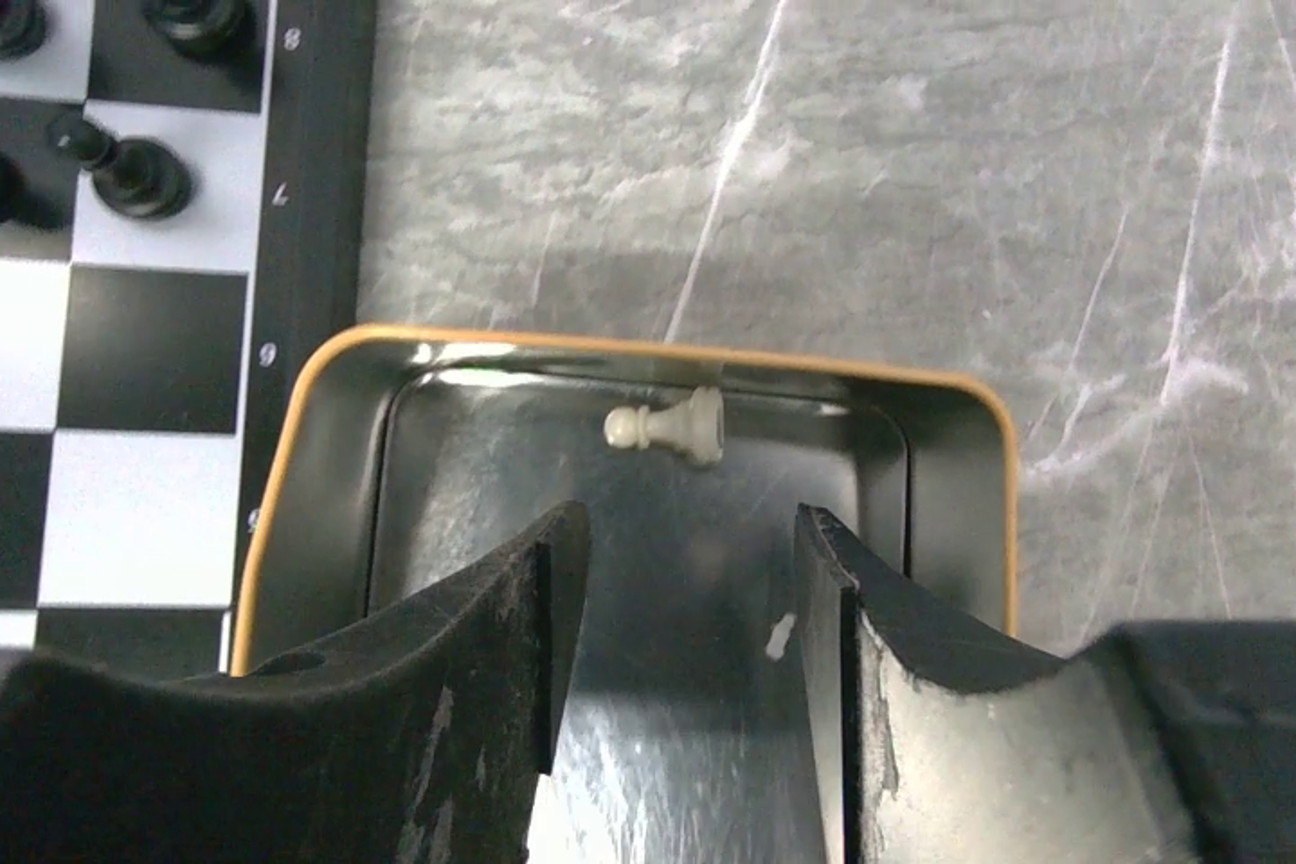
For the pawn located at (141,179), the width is 13 millimetres.
